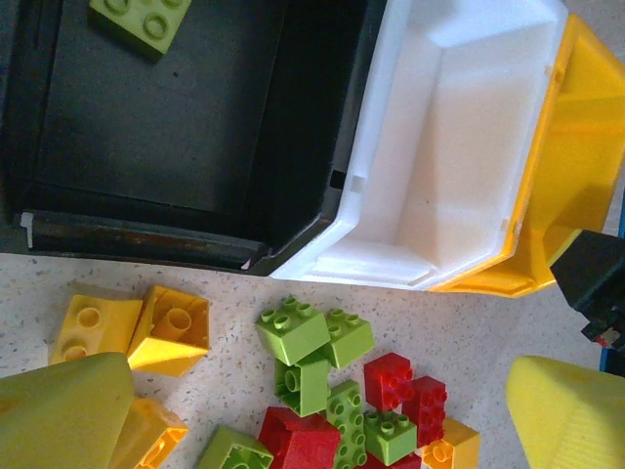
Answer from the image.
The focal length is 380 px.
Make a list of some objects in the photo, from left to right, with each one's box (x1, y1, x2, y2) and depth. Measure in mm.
black plastic bin: [0, 0, 386, 275], 215 mm
yellow toy brick: [50, 295, 143, 364], 157 mm
green toy brick: [89, 0, 191, 60], 171 mm
yellow toy brick: [108, 398, 188, 469], 171 mm
yellow toy brick: [128, 286, 209, 377], 180 mm
green toy brick: [256, 298, 330, 365], 214 mm
red toy brick: [259, 407, 341, 469], 221 mm
white plastic bin: [272, 0, 568, 290], 257 mm
green toy brick: [274, 352, 331, 417], 221 mm
green toy brick: [321, 310, 375, 369], 240 mm
green toy brick: [322, 380, 367, 469], 264 mm
green toy brick: [364, 411, 417, 466], 271 mm
red toy brick: [364, 353, 414, 411], 278 mm
red toy brick: [401, 376, 447, 448], 308 mm
yellow toy brick: [423, 417, 480, 469], 320 mm
yellow plastic bin: [432, 15, 625, 297], 291 mm

